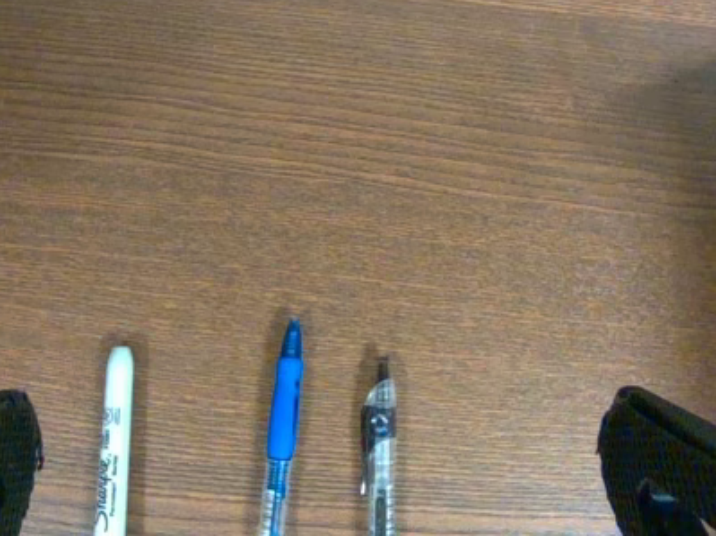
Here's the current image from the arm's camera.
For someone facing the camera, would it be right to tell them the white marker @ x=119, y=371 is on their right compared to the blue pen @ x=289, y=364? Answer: yes
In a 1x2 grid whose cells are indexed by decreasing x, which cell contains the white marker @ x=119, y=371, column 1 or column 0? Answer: column 1
